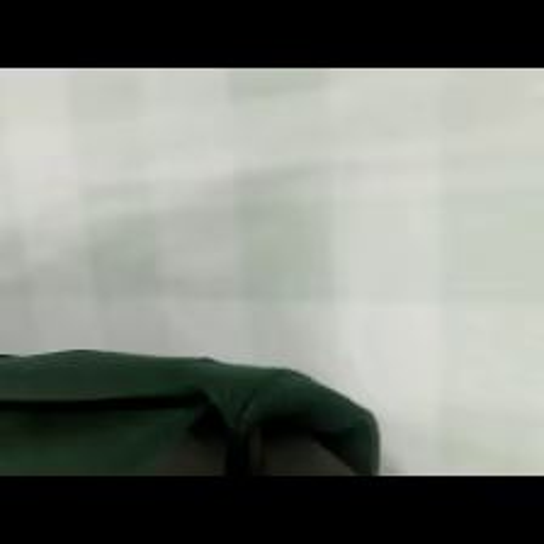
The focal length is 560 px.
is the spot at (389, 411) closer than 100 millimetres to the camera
nope
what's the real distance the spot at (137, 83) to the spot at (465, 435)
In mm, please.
189 millimetres
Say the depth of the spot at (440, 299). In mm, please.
201 millimetres
